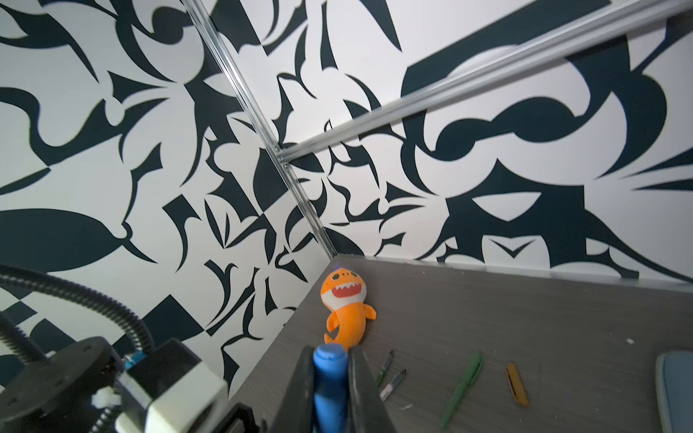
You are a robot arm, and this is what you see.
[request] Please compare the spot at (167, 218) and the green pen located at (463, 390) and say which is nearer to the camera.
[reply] The green pen located at (463, 390).
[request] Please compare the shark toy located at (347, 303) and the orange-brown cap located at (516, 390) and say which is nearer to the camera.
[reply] The orange-brown cap.
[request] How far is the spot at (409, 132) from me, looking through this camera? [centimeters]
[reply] 54.1 cm.
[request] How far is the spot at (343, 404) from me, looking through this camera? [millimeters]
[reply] 79 mm.
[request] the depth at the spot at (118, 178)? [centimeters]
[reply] 54.9 cm.
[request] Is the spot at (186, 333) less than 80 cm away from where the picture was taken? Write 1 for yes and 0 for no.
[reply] 1
